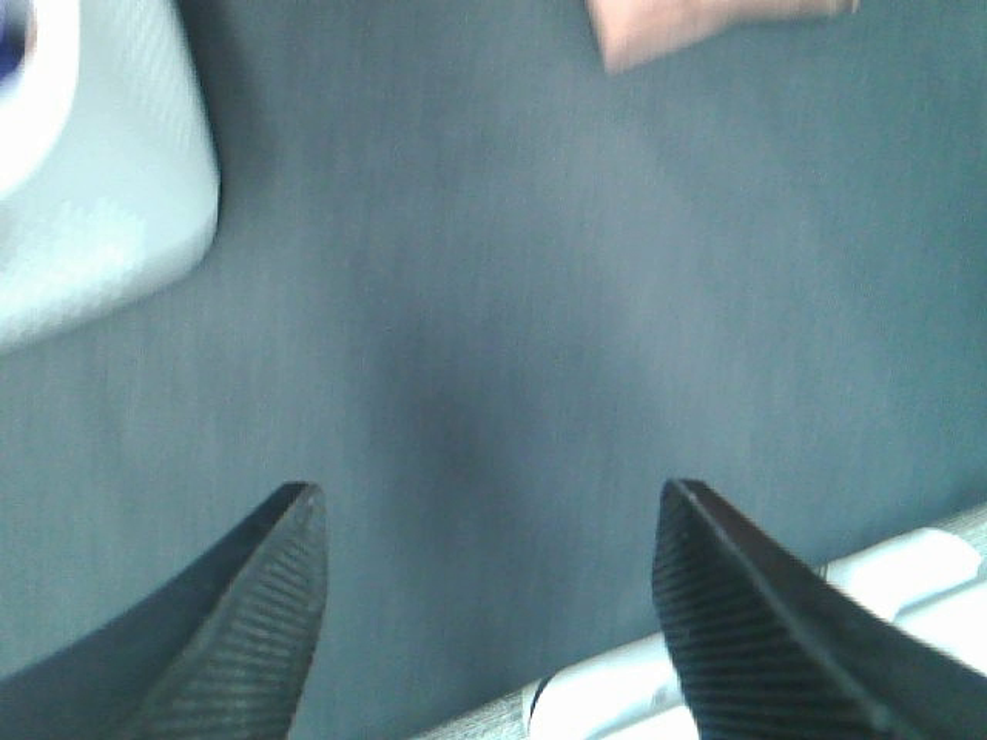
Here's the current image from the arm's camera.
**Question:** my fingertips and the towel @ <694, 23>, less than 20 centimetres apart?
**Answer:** No.

